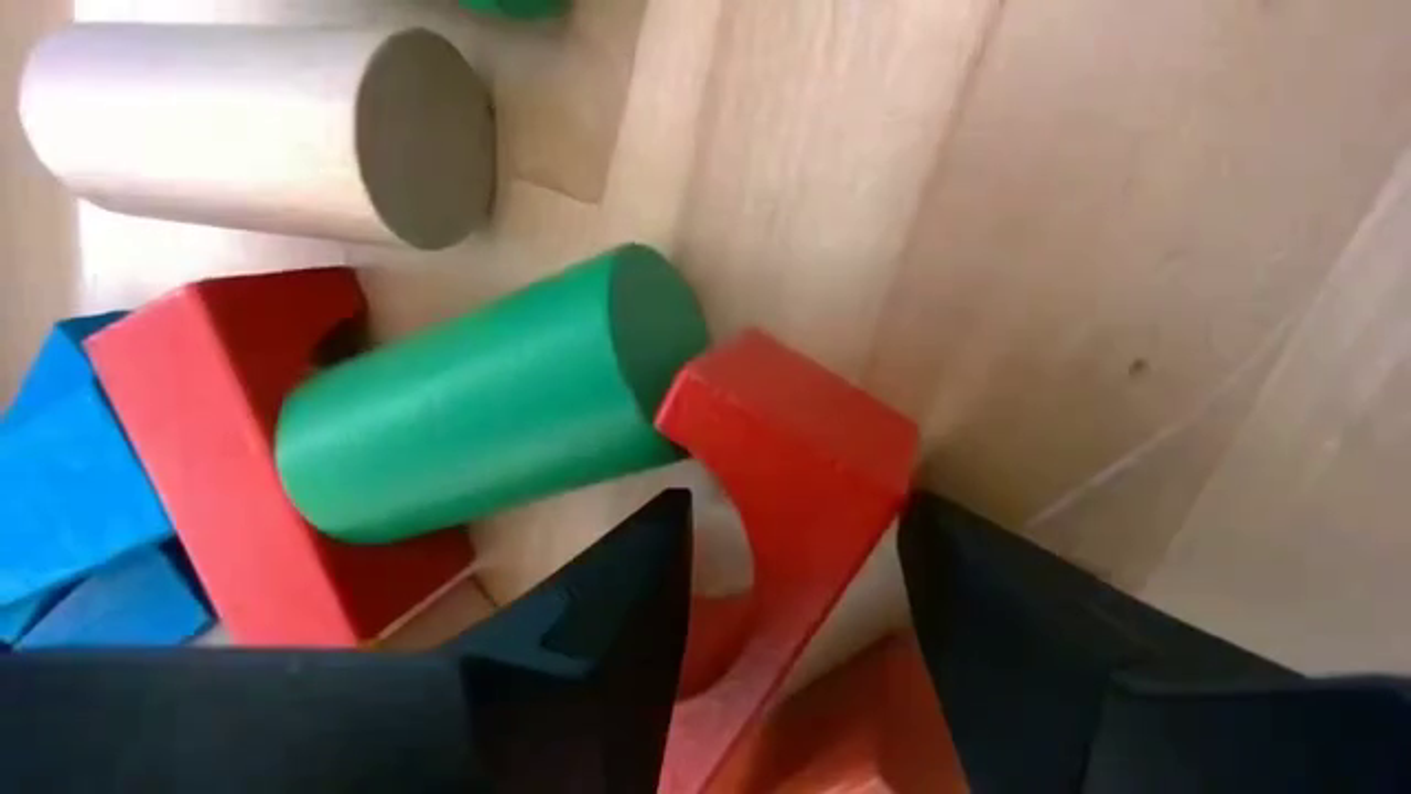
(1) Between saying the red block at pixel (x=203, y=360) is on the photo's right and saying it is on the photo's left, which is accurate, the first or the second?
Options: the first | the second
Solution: the second
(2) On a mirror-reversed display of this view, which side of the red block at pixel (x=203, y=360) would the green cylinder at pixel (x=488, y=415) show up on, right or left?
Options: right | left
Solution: left
